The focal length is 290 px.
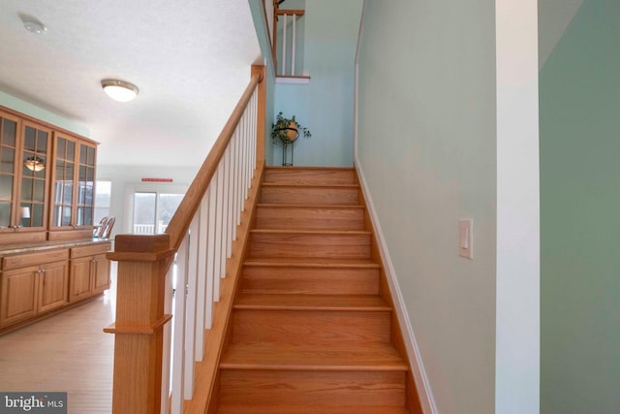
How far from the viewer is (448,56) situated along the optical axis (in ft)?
3.57

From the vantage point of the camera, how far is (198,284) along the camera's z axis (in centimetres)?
119

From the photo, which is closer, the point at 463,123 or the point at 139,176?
the point at 463,123

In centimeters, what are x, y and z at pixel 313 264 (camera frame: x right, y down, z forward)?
(2, 37, 191)

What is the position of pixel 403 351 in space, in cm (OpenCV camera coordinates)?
(45, 69, 141)

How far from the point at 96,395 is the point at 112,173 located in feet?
24.1

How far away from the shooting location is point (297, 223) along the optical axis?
245cm

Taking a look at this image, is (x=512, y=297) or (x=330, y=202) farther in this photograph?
(x=330, y=202)

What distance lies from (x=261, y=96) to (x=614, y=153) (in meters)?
2.45

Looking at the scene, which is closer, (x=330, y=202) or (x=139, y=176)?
(x=330, y=202)

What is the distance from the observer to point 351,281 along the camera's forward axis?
1.91 meters

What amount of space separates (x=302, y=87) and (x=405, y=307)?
11.1 ft

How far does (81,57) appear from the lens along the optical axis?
2486 mm

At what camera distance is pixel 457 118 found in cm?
101

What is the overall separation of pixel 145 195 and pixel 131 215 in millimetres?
648

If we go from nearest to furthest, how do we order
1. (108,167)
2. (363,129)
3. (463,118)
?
(463,118) → (363,129) → (108,167)

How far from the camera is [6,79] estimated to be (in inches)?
113

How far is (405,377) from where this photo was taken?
1.35 meters

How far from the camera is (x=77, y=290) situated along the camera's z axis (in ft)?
12.3

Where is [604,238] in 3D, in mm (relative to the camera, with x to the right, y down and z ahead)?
(1335, 140, 1333)

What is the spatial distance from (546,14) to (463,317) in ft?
4.97

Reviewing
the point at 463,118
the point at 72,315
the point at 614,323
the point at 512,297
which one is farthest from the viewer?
the point at 72,315

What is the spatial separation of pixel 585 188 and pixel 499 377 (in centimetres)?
112
